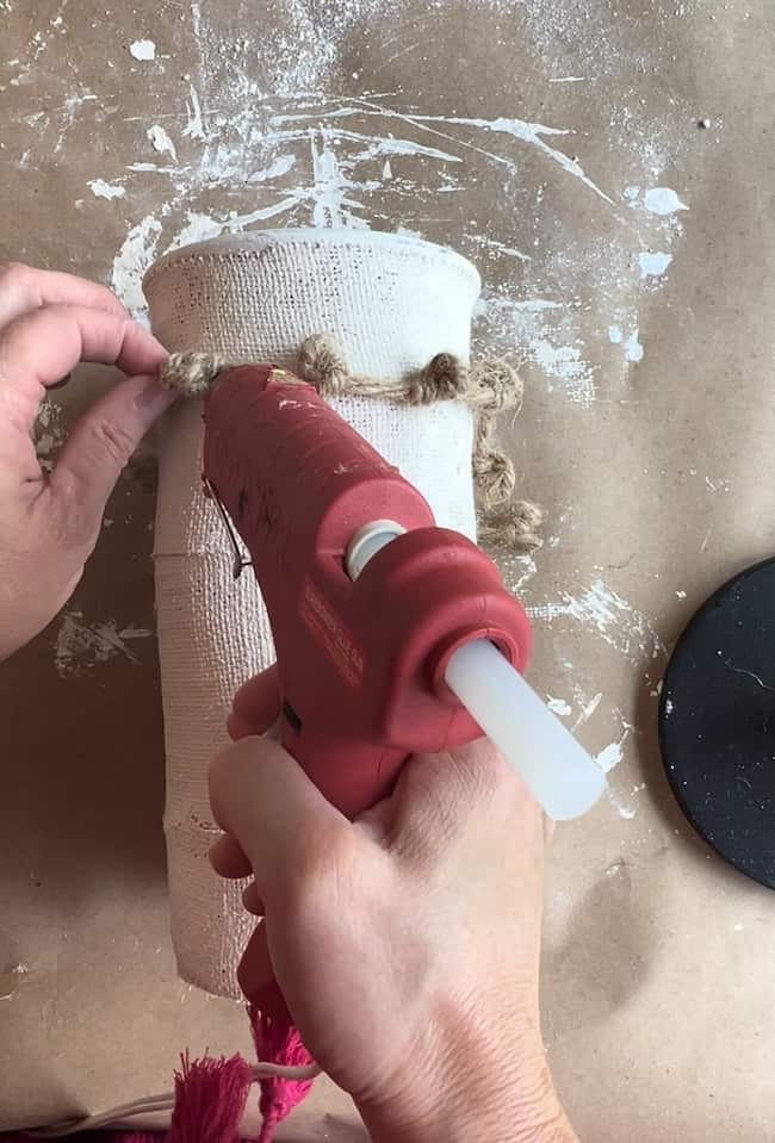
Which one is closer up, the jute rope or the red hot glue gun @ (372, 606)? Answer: red hot glue gun
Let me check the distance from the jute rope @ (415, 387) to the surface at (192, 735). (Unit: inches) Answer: 5.3
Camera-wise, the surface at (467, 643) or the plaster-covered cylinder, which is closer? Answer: surface at (467, 643)
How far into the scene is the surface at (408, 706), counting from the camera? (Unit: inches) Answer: 14.5
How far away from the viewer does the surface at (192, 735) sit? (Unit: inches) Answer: 20.1
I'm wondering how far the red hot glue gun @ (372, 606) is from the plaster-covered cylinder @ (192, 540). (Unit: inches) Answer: 6.0
